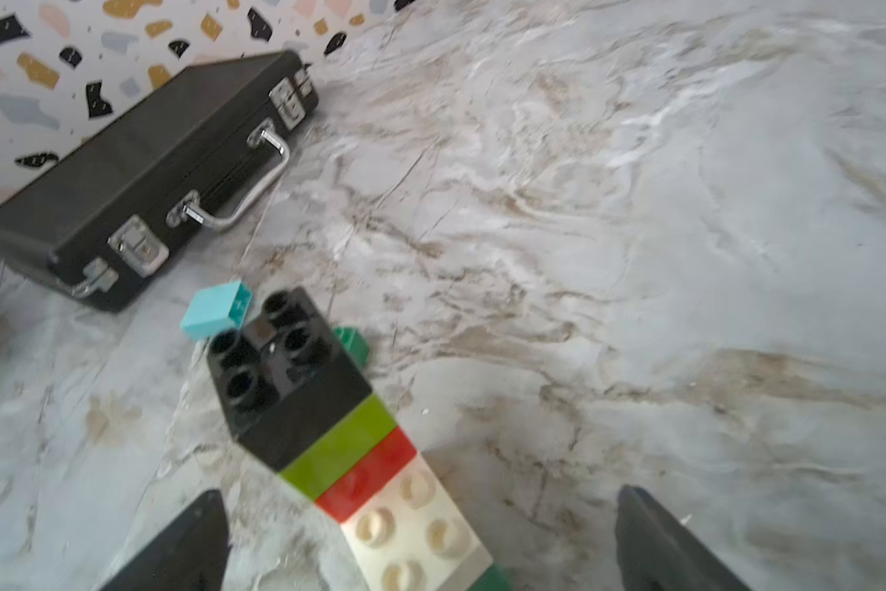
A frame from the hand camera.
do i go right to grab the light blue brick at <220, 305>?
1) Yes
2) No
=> 2) No
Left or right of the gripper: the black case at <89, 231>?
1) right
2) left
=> 2) left
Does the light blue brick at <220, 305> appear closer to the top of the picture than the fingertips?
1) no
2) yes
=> 2) yes
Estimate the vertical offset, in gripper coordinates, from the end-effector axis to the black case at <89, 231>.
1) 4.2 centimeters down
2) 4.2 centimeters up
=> 1) 4.2 centimeters down
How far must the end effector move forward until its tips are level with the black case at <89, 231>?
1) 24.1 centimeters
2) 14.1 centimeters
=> 1) 24.1 centimeters
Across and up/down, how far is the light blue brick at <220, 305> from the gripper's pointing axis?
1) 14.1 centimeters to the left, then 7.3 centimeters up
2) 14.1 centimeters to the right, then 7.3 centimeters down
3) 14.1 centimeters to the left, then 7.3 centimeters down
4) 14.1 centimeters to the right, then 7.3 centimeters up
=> 3) 14.1 centimeters to the left, then 7.3 centimeters down
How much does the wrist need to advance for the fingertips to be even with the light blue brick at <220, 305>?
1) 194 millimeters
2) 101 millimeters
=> 1) 194 millimeters
